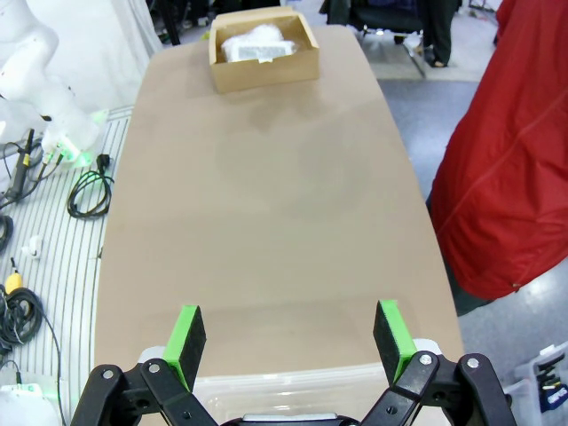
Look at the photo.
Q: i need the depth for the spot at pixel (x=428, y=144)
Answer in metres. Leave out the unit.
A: 1.753
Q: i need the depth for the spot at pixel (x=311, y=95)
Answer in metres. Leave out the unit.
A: 0.689
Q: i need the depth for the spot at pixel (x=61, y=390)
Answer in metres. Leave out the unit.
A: 0.530
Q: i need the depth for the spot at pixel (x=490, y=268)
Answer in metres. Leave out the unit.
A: 0.532
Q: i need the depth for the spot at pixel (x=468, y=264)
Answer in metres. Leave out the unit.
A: 0.587
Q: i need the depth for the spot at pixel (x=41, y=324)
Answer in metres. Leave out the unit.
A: 0.604
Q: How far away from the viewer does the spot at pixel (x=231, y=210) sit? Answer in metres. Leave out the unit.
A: 0.560
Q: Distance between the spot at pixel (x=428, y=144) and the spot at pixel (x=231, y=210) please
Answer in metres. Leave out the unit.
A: 1.583
